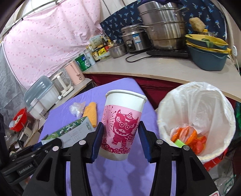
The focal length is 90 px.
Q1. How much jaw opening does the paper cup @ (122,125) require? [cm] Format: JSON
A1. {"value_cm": 4.5}

